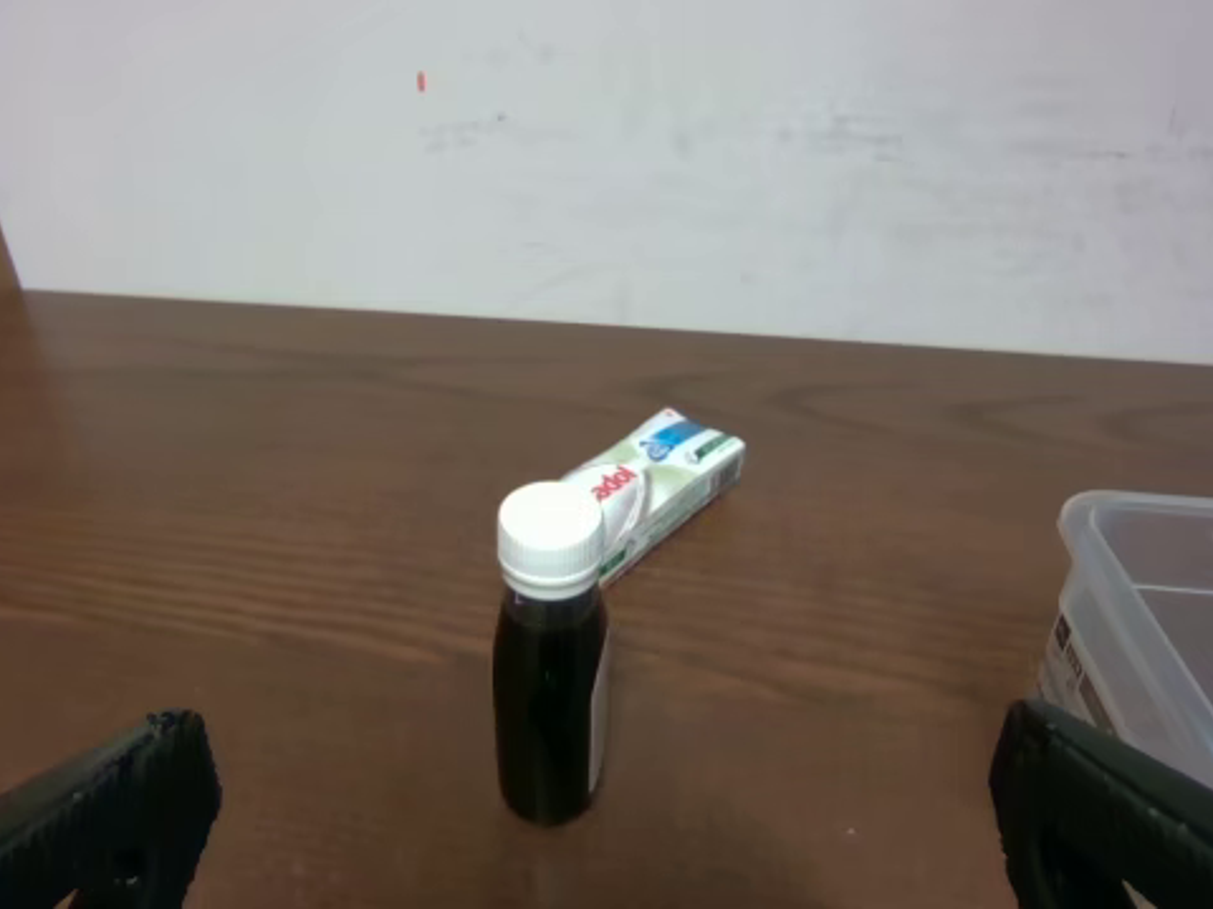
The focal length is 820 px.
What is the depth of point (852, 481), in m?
0.447
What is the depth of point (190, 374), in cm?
54.3
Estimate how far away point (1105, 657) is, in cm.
23.6
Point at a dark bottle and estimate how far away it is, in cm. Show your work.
Position in the image: (554, 614)
Endpoints: (494, 653), (607, 653)
Span in pixels = 607 - 494 = 113 px
Actual span: about 3.4 cm
Depth = focal length * actual span / span in pixels = 820 * 3.4 / 113 = 24.7 cm
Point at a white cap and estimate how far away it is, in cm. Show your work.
Position in the image: (554, 539)
Endpoints: (550, 483), (550, 597)
Span in pixels = 597 - 483 = 114 px
Actual span: about 3.2 cm
Depth = focal length * actual span / span in pixels = 820 * 3.2 / 114 = 23.0 cm
